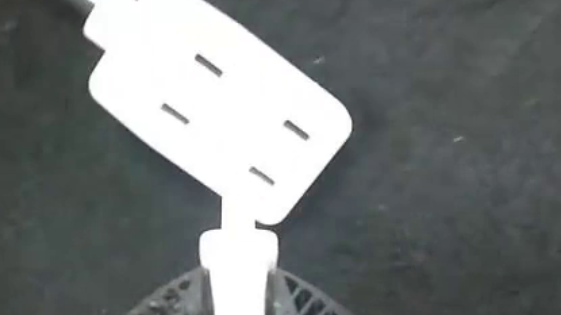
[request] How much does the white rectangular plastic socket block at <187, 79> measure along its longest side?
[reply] 2.3 inches.
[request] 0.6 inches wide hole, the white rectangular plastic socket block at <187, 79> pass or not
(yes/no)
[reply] No.
